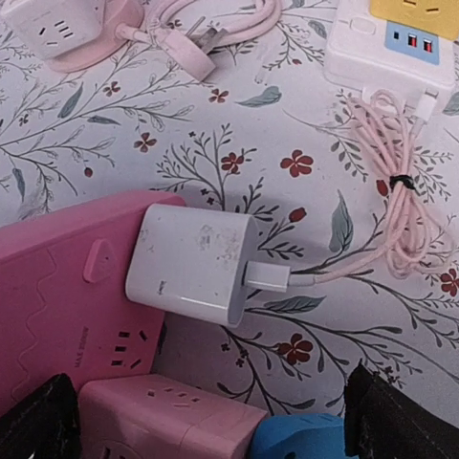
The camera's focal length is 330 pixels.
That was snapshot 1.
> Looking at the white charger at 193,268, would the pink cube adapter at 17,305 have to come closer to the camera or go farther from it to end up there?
farther
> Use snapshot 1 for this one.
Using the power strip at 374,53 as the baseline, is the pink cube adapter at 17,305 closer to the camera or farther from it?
closer
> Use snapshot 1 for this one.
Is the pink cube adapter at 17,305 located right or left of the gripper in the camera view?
left
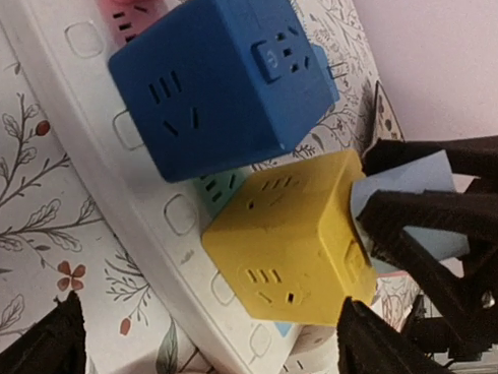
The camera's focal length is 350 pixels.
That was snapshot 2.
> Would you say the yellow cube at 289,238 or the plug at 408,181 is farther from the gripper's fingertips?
the plug
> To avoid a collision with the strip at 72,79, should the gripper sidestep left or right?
right
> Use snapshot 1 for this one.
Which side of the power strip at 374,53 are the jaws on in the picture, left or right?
left
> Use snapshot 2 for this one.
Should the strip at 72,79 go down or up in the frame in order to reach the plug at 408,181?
down
